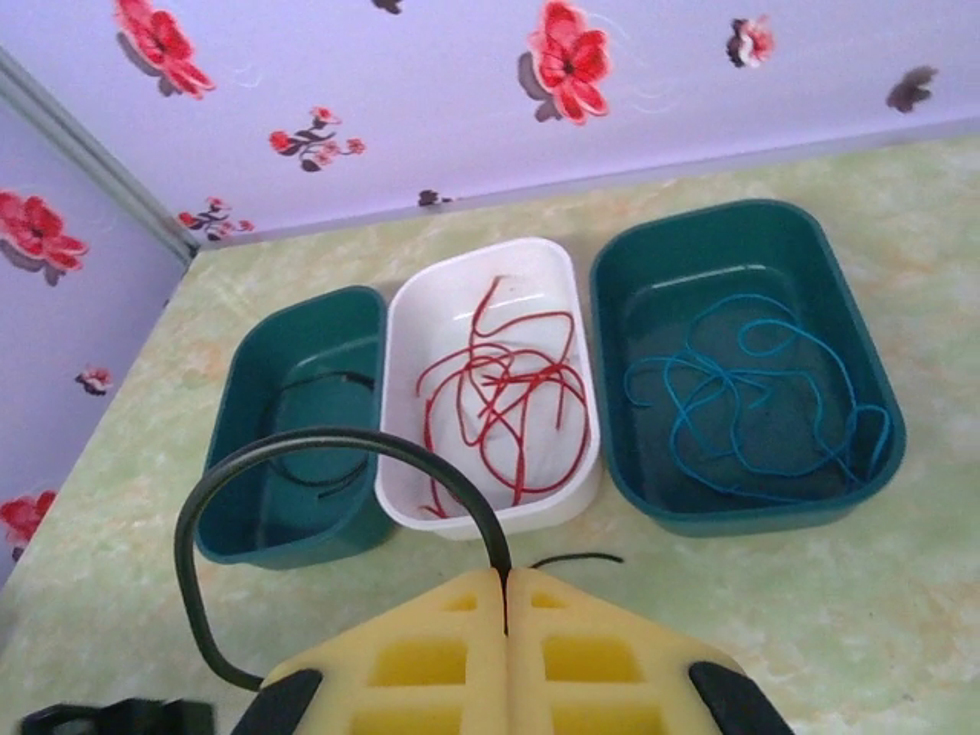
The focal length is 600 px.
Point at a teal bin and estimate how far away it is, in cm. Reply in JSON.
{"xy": [671, 267], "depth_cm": 49.2}
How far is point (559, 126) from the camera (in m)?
0.60
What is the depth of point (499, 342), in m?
0.54
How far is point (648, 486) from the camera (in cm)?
41.4
